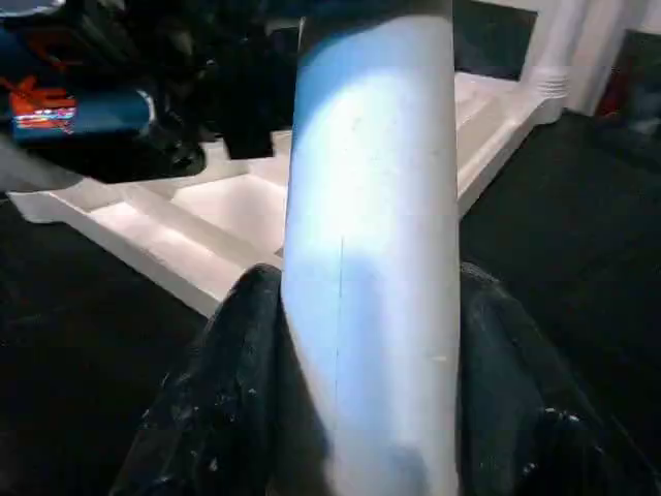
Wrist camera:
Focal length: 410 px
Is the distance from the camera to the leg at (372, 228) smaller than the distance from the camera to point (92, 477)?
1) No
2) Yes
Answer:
2
